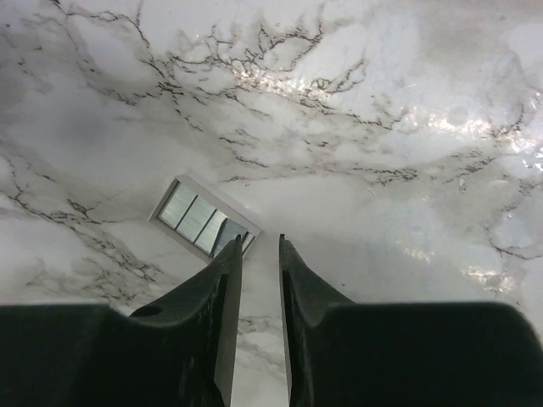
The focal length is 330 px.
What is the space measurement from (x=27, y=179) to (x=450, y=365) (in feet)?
0.789

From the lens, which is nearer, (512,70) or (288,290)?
(288,290)

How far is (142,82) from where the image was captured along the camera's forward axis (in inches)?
7.02

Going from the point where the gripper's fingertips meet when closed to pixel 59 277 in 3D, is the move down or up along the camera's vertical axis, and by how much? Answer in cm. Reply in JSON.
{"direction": "down", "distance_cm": 2.7}

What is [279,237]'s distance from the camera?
0.601ft

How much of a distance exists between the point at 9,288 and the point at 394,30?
0.279 m

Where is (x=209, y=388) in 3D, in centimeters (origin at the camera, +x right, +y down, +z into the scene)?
(-1.5, 4.2, 7.6)

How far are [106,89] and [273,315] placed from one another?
15.8cm

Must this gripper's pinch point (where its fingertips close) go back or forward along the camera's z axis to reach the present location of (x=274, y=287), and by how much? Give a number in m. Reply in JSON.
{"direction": "forward", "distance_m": 0.041}

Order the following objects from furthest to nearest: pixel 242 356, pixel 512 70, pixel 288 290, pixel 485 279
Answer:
pixel 242 356 → pixel 485 279 → pixel 512 70 → pixel 288 290

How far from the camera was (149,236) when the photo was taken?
0.196 metres

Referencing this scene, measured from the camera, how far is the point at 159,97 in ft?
0.585

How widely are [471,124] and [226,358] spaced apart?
150mm

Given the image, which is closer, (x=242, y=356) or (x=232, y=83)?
(x=232, y=83)

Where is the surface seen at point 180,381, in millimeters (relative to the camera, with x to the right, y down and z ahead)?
(-17, 32, 60)

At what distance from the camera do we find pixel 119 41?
0.576ft

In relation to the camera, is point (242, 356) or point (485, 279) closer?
point (485, 279)

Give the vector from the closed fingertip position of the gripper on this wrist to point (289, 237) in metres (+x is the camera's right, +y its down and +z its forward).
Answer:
(0.015, -0.002, 0.034)

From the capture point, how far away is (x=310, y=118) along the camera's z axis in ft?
0.554

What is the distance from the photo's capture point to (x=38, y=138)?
0.638ft

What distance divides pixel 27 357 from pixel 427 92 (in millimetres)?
173

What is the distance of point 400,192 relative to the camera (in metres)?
0.169

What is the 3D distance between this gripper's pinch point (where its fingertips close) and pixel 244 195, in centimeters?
4.3

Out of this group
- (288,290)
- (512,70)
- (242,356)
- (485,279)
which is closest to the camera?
(288,290)

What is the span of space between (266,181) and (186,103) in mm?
60

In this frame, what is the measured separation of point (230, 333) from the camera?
0.109 meters

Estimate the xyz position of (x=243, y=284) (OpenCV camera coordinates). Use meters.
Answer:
(-0.017, 0.046, 0.193)
